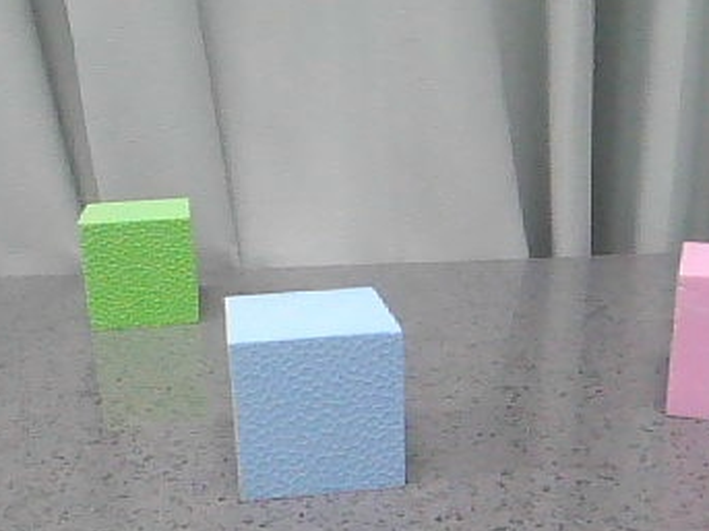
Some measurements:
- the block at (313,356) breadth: 6 cm
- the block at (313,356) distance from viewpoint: 35 cm
